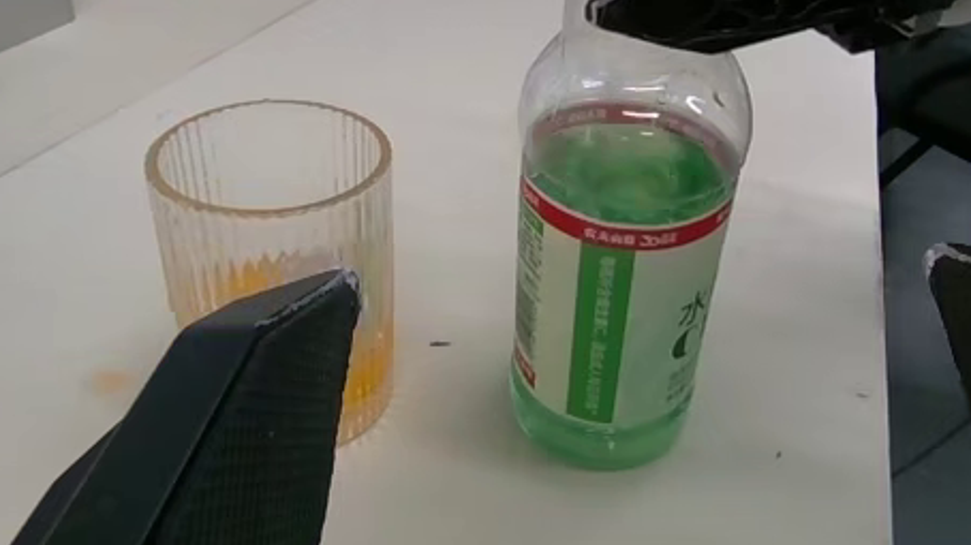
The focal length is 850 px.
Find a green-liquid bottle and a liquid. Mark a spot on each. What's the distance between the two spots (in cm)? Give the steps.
Green-liquid bottle: pixel (636, 125), depth ≈ 20.4 cm
Liquid: pixel (582, 165), depth ≈ 21.3 cm
Difference in the image plane ≈ 1.6 cm
Depth difference = 21.3 − 20.4 = 0.9 cm
Total distance = √(difference in the image plane² + depth difference²) = √(1.6² + 0.9²) = 1.8 cm
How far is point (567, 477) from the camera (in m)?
0.264
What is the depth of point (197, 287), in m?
0.233
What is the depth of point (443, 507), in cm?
25.1
